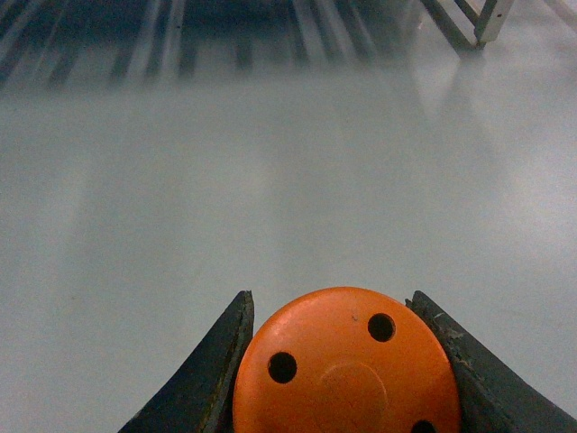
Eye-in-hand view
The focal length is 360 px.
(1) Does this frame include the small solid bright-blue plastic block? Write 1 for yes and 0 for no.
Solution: 0
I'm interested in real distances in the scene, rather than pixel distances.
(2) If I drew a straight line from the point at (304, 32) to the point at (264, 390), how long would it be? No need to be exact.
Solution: 135 cm.
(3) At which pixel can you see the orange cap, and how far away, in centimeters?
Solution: (347, 365), 7 cm
